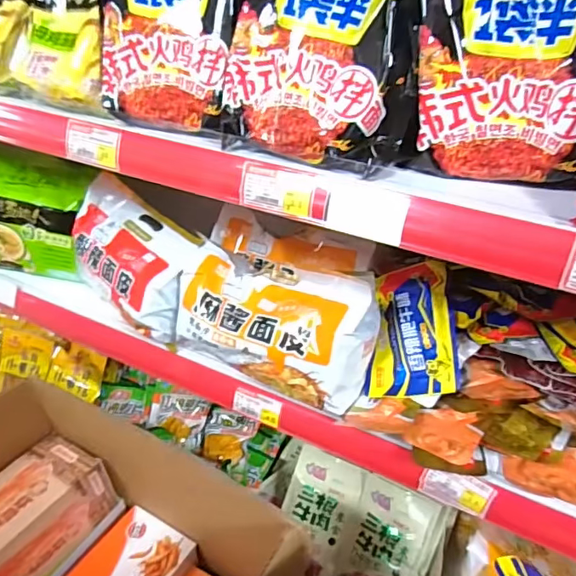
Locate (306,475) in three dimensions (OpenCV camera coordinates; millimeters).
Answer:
(31, 302, 793)

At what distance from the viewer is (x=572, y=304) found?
1.724ft

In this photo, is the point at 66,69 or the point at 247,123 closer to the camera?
the point at 247,123

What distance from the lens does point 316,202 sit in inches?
16.90

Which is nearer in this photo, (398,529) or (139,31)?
(139,31)

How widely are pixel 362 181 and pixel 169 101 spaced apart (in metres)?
0.208

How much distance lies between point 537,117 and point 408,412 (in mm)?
317

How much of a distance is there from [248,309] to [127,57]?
0.278m

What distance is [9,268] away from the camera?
82.9 centimetres

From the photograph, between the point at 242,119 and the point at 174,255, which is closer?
the point at 242,119

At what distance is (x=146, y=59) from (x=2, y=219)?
431 mm

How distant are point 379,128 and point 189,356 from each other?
1.298ft

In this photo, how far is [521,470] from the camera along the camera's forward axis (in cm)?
51.0

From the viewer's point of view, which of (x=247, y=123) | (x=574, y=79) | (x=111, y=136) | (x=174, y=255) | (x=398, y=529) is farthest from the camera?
(x=398, y=529)

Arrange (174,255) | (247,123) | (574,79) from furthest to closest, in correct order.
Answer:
(174,255), (247,123), (574,79)

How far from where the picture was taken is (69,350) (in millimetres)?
1003

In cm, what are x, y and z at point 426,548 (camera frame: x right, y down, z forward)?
(20.8, 39.0, 71.9)

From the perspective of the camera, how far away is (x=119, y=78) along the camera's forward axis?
1.655 feet

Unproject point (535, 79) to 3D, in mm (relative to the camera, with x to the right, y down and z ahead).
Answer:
(183, -154, 363)

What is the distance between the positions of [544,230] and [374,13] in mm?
214

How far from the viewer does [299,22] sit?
41.6cm

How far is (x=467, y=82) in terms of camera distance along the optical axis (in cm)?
38.1

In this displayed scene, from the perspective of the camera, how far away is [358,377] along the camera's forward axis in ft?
1.864
